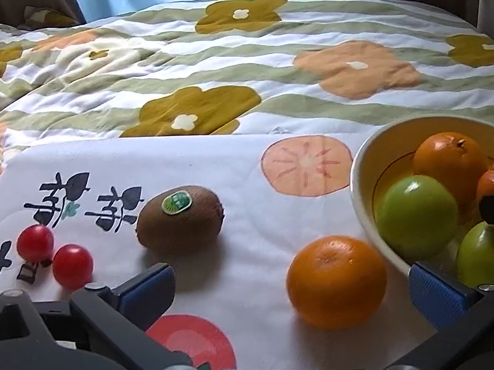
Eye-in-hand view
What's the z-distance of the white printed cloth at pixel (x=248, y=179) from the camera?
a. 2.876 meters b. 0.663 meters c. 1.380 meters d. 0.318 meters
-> d.
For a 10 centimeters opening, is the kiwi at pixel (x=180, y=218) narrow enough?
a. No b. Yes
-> b.
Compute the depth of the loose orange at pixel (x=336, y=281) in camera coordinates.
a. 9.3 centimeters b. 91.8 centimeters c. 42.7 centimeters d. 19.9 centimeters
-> d.
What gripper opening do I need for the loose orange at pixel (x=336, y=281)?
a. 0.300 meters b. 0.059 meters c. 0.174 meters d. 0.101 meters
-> b.
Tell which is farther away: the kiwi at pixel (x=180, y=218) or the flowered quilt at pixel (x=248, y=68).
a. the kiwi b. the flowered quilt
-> b.
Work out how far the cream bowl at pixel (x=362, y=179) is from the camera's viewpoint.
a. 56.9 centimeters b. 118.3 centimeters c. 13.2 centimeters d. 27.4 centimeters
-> d.
